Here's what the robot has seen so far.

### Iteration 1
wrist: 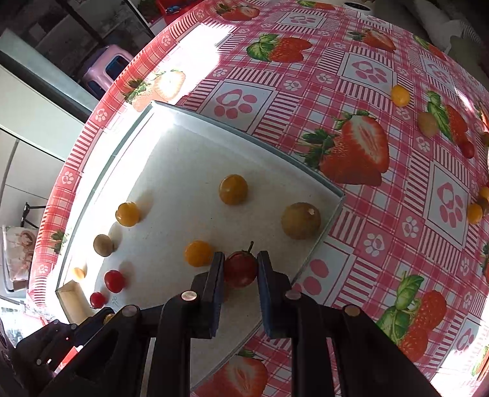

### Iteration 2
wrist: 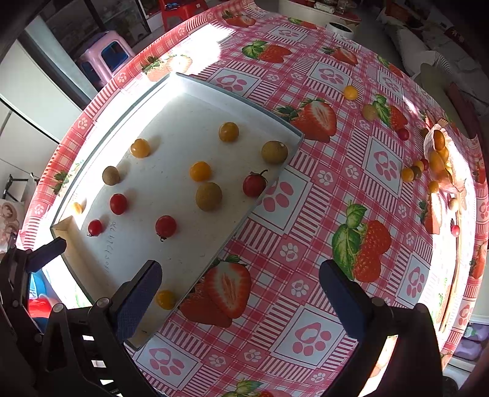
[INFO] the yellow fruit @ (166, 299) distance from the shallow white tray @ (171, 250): 52 millimeters
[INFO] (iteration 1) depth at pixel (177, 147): 190 millimeters
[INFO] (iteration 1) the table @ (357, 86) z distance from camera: 167 millimeters
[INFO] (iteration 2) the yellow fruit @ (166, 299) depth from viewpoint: 162 millimeters
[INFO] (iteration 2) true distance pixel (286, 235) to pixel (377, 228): 118 millimeters
